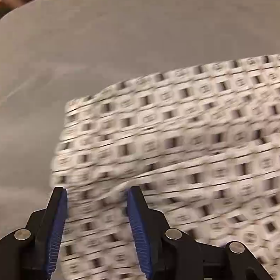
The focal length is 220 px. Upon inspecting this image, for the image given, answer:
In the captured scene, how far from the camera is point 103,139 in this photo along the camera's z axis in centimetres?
16.7

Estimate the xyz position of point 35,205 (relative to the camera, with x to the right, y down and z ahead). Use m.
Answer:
(-0.084, 0.055, 0.159)

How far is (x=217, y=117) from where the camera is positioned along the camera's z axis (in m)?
0.147

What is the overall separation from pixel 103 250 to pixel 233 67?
0.178 meters

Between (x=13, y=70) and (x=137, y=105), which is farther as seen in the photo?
(x=13, y=70)

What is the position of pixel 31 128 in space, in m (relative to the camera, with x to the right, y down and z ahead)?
(-0.106, -0.011, 0.194)

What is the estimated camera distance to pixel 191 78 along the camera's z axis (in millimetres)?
177

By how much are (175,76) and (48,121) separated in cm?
12.4

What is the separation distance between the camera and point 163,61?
19.3 centimetres

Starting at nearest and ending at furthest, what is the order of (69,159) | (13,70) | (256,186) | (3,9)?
(256,186) < (69,159) < (13,70) < (3,9)

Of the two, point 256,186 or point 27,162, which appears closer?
point 256,186

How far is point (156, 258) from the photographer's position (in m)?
0.070

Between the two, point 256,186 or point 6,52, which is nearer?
point 256,186

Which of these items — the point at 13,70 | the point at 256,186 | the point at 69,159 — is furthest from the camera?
the point at 13,70

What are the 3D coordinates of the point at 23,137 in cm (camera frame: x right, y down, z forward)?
(-11.4, -0.2, 19.2)

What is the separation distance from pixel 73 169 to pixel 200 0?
243 mm

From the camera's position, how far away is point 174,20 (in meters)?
0.215

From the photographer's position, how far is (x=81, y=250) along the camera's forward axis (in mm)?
130

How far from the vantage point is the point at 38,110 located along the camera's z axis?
20.3 cm

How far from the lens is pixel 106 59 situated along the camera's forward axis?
21.0 centimetres

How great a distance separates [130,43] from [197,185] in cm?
15.8

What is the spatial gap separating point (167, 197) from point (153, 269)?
2.71 inches

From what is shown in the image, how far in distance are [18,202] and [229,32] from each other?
26.1cm
